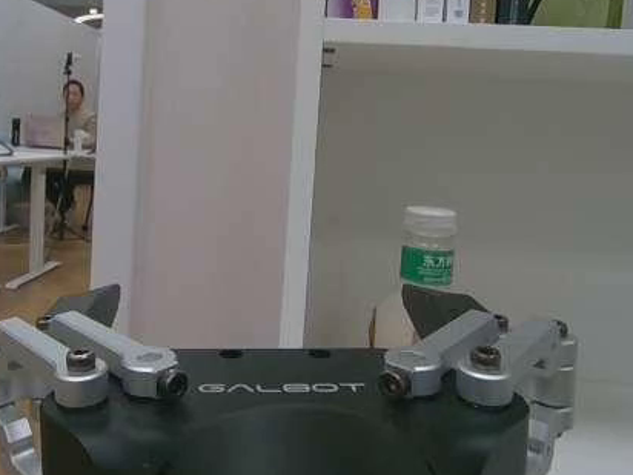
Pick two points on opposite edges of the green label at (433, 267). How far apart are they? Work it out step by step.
Actual size ≈ 3.9 cm
Opposite edges: (402, 264), (452, 269)
Size in the image = sqrt((452 - 402)^2 + (269 - 264)^2) = 50 px
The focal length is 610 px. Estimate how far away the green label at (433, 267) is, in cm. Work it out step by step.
Depth = focal length * actual size / size in the image = 610 * 3.9 / 50 = 47.6 cm
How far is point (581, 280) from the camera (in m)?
0.661
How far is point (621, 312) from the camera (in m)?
0.656
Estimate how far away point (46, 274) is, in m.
3.697
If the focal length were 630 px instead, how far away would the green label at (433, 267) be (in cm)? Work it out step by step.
Depth = focal length * actual size / size in the image = 630 * 3.9 / 50 = 49.1 cm
